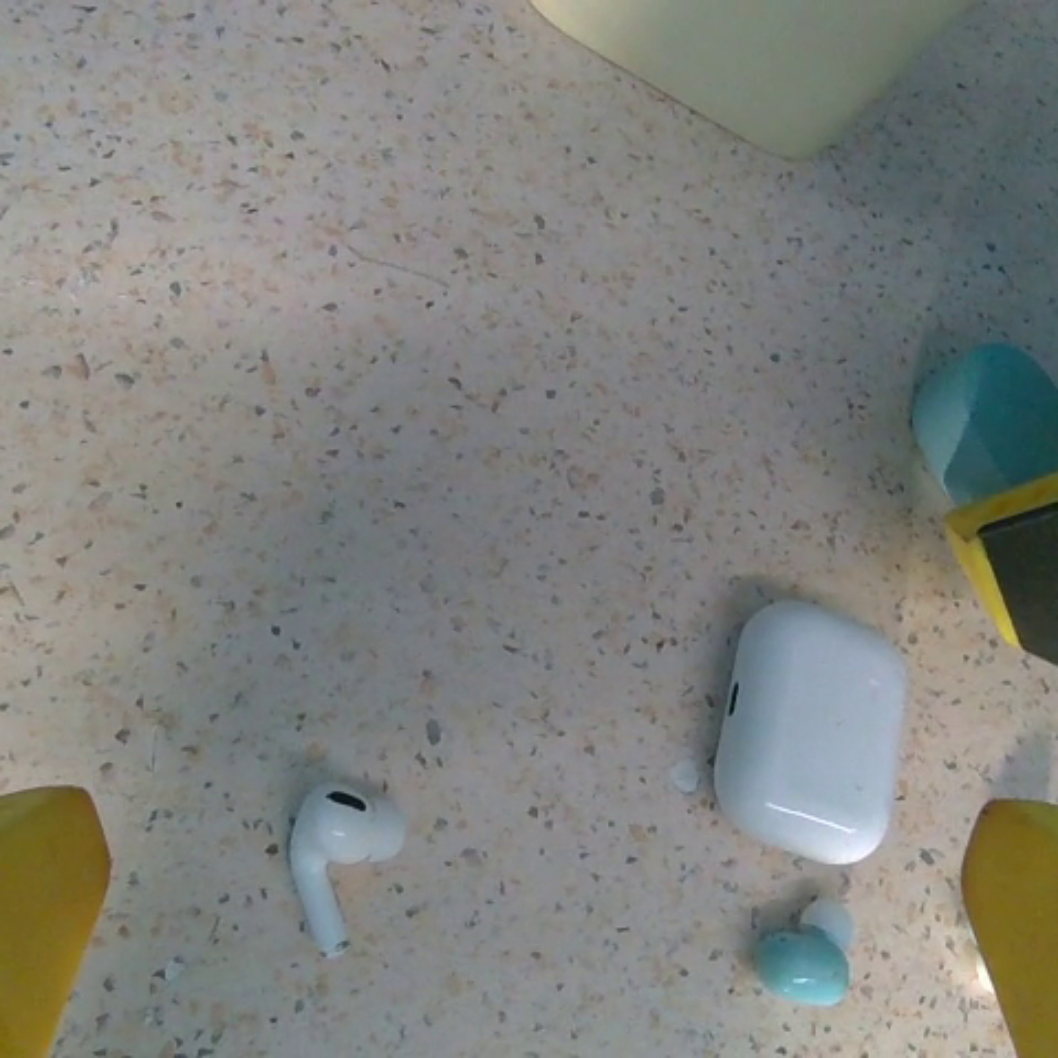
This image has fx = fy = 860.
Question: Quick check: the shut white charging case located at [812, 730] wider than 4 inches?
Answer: No

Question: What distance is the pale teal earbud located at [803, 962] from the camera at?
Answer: 7.6 inches

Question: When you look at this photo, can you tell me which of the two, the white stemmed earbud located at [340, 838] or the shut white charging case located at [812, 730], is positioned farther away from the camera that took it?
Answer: The shut white charging case

